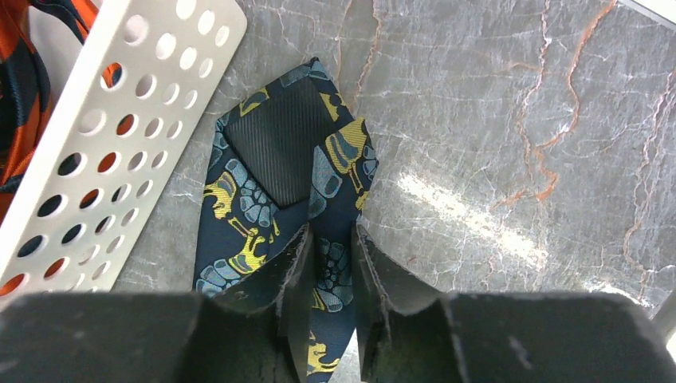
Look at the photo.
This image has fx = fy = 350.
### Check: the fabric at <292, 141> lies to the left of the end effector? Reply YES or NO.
YES

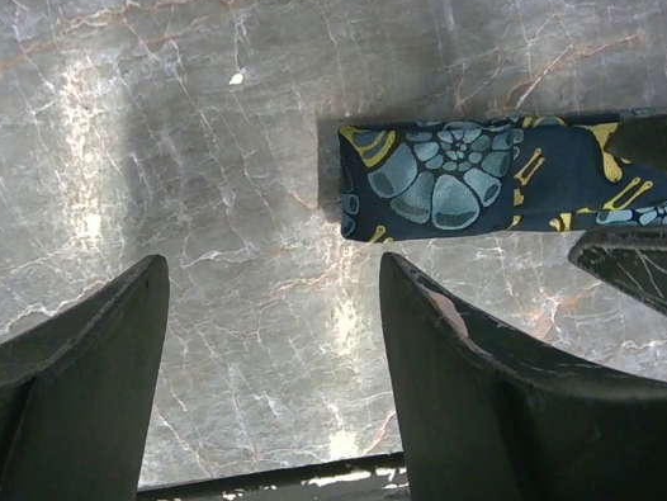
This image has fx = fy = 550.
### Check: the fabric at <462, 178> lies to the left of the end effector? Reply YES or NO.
NO

